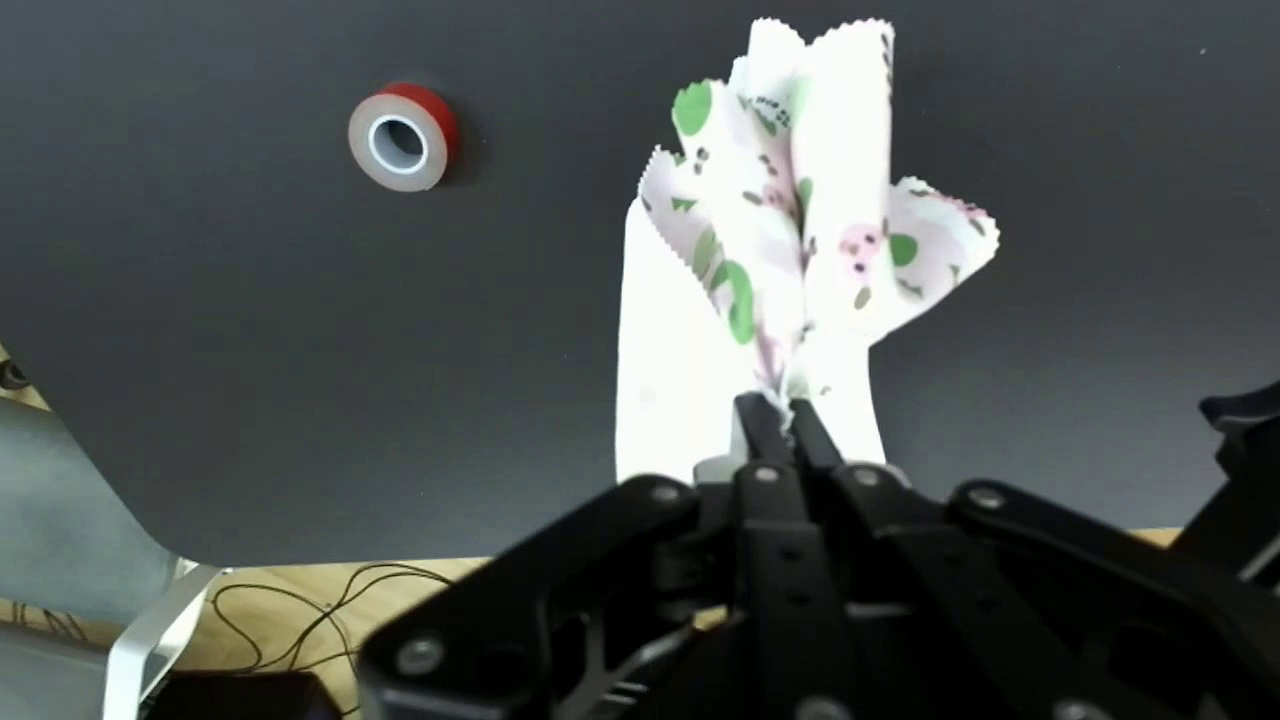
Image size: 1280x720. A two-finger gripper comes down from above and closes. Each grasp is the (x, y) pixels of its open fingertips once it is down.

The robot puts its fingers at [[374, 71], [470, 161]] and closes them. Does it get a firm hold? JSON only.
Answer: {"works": true}

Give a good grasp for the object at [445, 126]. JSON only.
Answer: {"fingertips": [[354, 80], [460, 184]]}

